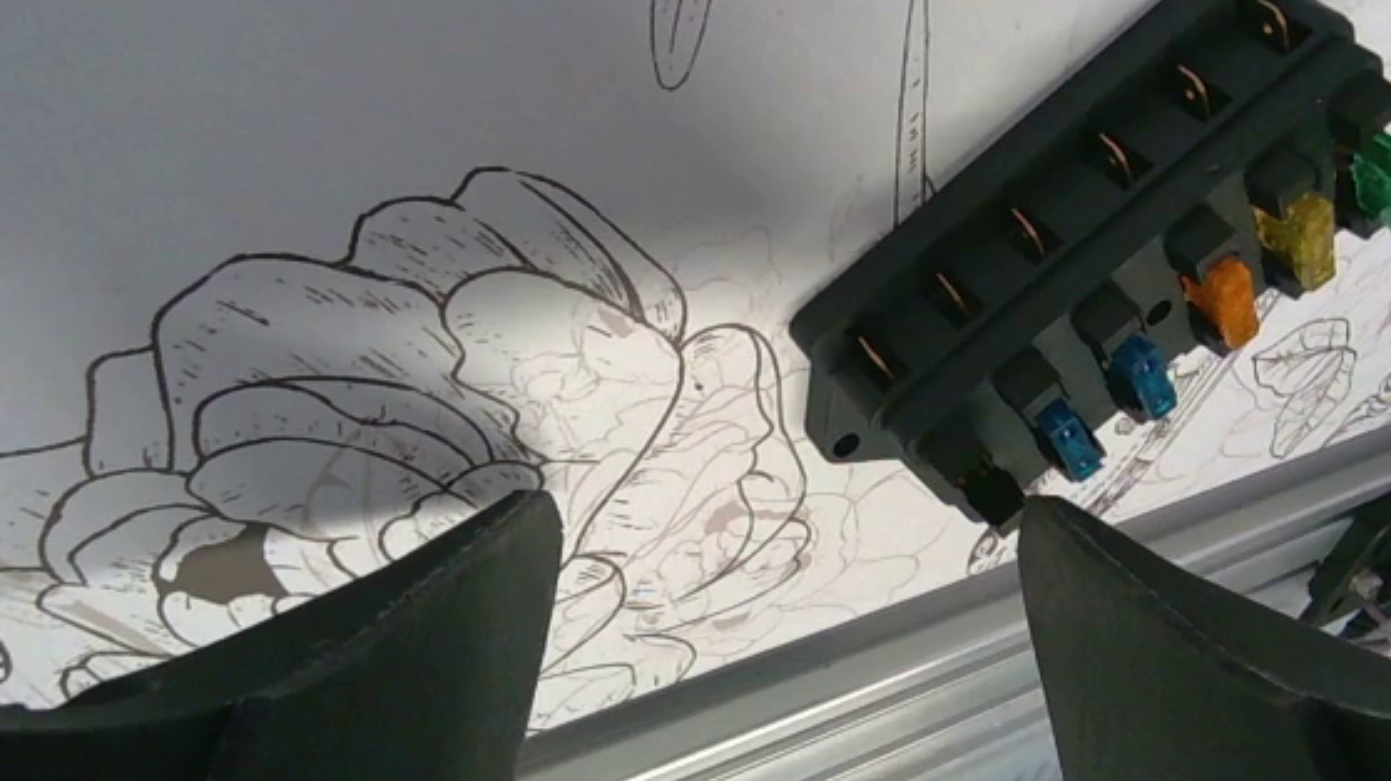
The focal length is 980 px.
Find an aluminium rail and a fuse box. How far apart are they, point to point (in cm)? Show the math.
Aluminium rail: at (822, 739), depth: about 26.7 cm
Fuse box: at (1096, 230), depth: about 14.3 cm
Offset in the image plane: about 12.5 cm
Depth offset = 26.7 - 14.3 = 12.4 cm
Distance = sqrt(offset in the image plane^2 + depth offset^2) = sqrt(12.5^2 + 12.4^2) = 17.6 cm
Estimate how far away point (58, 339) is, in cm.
10.7
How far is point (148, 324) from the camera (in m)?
0.111
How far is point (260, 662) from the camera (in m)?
0.082
